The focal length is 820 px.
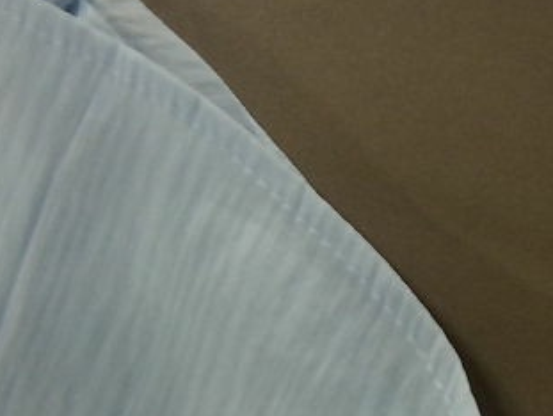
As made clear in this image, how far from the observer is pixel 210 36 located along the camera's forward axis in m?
0.192

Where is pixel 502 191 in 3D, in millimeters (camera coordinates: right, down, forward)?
(47, -4, 170)

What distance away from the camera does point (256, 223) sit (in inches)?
7.22

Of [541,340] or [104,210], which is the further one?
[104,210]

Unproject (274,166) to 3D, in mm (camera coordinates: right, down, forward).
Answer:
(0, -9, 184)

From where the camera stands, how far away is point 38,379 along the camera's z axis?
0.637ft

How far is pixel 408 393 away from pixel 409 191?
0.043 m

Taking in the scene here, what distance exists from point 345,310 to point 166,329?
0.137 ft

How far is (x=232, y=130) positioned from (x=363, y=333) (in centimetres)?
5.4

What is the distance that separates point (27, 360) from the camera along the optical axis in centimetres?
19.5

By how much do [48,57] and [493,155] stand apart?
10.2cm

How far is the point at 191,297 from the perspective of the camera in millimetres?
186

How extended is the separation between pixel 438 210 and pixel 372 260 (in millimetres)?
18

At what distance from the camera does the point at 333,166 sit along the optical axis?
0.182 m

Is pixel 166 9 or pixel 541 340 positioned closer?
pixel 541 340

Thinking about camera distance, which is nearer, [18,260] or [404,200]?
[404,200]

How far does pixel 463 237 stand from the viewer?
0.172 metres

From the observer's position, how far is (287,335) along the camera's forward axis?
7.03 inches

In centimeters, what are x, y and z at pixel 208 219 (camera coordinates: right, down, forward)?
(-1.5, 0.3, 18.6)

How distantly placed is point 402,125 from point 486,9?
2.9cm

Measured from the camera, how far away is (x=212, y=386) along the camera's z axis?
183mm
